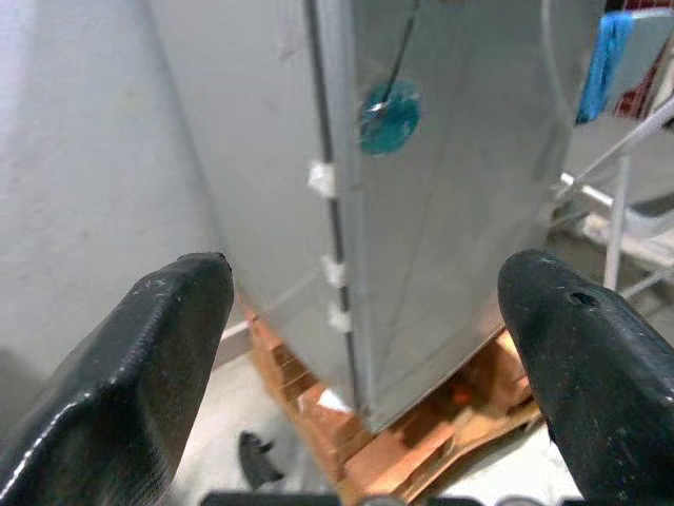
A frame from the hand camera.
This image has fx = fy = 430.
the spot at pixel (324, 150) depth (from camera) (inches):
14.7
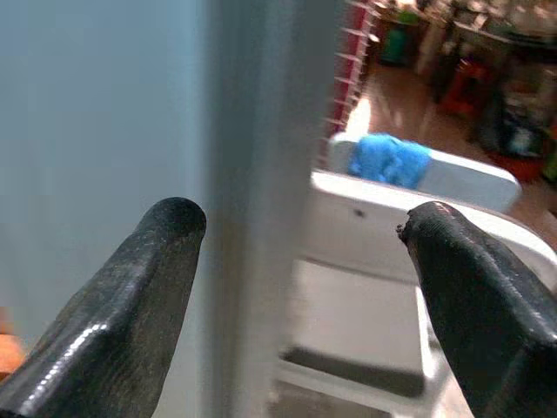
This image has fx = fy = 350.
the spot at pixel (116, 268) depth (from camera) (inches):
2.6
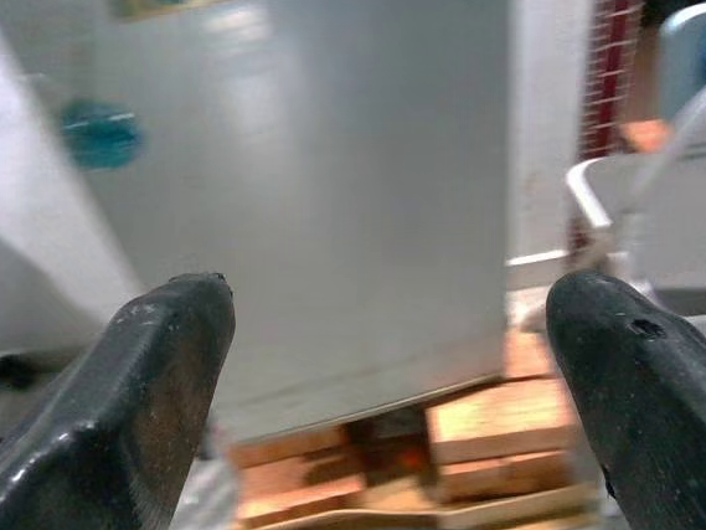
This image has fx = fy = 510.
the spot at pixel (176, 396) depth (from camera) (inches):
2.9
